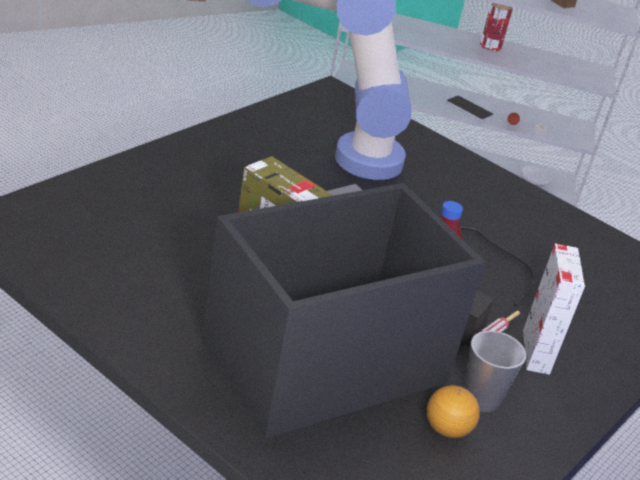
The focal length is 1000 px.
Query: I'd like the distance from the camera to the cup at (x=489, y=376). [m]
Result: About 1.36m
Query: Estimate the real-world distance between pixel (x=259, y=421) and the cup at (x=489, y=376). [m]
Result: About 0.32m
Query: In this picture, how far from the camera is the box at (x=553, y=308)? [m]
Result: About 1.43m
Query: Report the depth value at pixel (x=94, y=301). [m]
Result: About 1.47m
